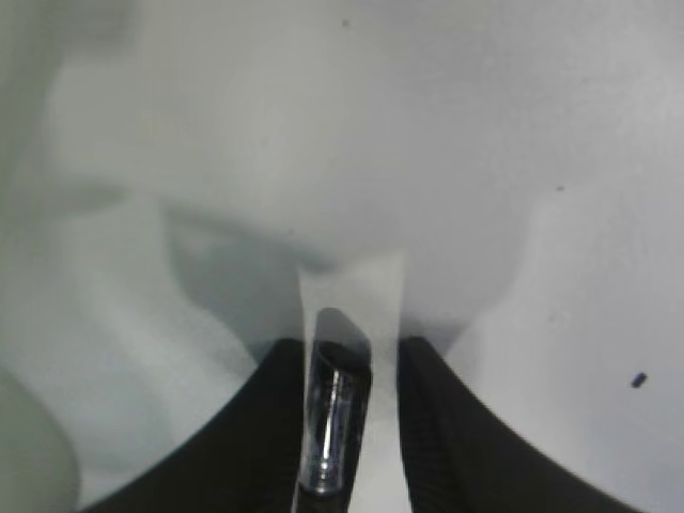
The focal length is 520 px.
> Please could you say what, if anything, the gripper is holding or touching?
Apparently a shiny black rod-like object
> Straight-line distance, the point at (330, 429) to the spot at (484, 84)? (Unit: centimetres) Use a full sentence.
The estimated distance from the spot at (484, 84) to the point at (330, 429) is 7.5 cm.
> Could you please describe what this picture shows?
It is a blurry close-up of a shiny black rod-like object between two dark gripper fingers, above a pale surface with a few small dark specks and soft shadows.
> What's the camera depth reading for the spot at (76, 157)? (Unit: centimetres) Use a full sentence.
The spot at (76, 157) appears at a camera distance of 10.1 cm.
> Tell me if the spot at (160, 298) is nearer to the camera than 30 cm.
yes
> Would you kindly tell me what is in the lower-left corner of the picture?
It is a blurry, rounded, greyish-green object that is only partly in view.
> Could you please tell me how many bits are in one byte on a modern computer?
Eight bits
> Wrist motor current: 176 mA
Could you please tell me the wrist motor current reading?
The wrist motor current is 176 mA.
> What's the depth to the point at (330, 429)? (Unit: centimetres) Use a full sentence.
The estimated depth of the point at (330, 429) from the camera is 11.0 cm.
